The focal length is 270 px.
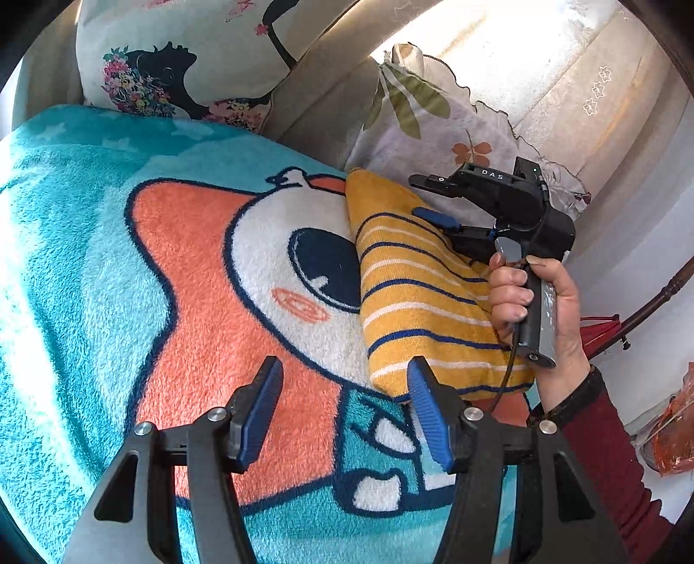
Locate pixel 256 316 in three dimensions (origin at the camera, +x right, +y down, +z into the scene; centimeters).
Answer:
(-6.3, 1.8, 18.1)

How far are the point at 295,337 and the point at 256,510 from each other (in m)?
0.124

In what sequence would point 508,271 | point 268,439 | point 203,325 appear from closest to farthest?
point 268,439 < point 203,325 < point 508,271

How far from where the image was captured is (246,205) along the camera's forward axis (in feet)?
0.778

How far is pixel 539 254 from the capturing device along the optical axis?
0.645 ft

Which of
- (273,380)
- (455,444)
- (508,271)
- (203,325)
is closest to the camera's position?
(455,444)

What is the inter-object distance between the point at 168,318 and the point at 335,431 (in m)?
0.135

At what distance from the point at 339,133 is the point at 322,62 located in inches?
4.70

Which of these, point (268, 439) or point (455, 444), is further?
point (268, 439)

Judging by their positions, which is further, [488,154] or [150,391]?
[488,154]

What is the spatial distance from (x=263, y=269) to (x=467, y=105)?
0.352m

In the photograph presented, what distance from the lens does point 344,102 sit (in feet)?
1.039

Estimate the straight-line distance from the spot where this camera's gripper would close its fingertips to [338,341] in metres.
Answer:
0.077

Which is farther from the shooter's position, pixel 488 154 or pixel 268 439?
pixel 488 154

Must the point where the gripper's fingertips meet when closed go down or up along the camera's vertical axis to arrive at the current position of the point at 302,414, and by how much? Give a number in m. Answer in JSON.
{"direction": "down", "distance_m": 0.046}

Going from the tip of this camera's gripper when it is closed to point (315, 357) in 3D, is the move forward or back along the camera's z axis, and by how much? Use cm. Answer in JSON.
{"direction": "forward", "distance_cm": 5.9}

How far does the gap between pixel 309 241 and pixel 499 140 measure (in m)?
0.324

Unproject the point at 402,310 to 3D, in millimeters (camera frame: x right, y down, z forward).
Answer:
(40, 14, 186)

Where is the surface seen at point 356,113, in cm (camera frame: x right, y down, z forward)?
(1.6, -25.8, 32.5)

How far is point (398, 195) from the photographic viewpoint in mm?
301

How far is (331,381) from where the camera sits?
0.607 feet

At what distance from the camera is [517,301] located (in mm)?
191

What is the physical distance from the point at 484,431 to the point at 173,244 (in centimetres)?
22.4

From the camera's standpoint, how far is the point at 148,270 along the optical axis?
0.155 metres

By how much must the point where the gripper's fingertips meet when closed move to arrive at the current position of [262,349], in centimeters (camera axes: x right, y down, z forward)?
(-5.5, 0.4, 3.9)

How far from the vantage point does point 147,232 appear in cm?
16.8

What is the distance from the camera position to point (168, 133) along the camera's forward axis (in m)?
0.234
